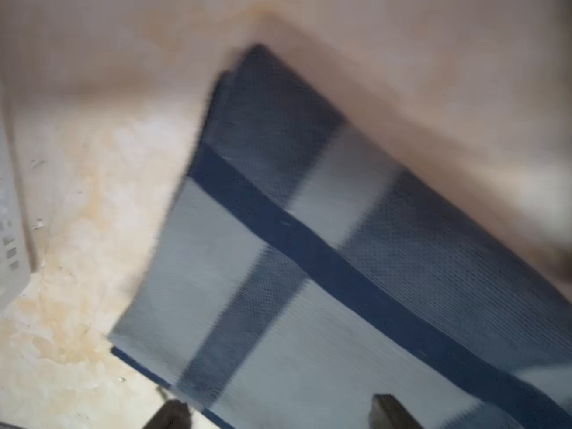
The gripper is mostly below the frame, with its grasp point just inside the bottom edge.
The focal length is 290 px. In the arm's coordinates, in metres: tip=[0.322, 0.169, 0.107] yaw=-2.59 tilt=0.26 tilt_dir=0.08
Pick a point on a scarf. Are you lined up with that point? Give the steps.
Scarf: at (308, 290)
Going straight down, the gripper lands at: (307, 297)
Offset right in the image ≈ 0.000 m
Offset up in the image ≈ 0.004 m
Image right, in the arm's axes = (cos(yaw), sin(yaw)) = (cos(-2.59), sin(-2.59)) = (-0.852, -0.524)
Image up, in the arm's axes = (-sin(yaw), cos(yaw)) = (0.524, -0.852)
Move = offset right × image right + offset up × image up = 0.000 × (-0.852, -0.524) + 0.004 × (0.524, -0.852) = (0.002, -0.003) m
Goal = tip + move = (0.322, 0.169) + (0.002, -0.003) = (0.324, 0.166) m
Distance to move = √(0.002² + (-0.003)²) = 0.004 m
Lined up (within 0.02 m)? 0.004 < 0.02, so yes
